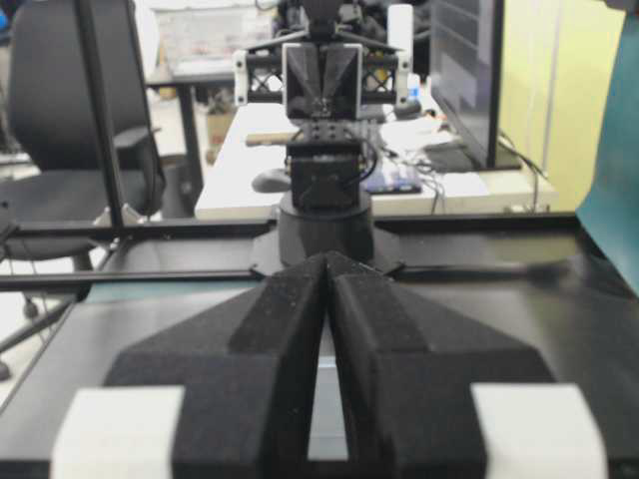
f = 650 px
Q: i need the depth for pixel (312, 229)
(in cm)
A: 77.3
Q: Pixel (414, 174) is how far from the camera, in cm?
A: 127.4
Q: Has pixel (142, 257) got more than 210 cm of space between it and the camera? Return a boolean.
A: false
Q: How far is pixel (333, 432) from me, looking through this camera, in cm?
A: 57.3
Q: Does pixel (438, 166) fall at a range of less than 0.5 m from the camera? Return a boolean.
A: false
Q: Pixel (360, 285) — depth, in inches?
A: 4.8
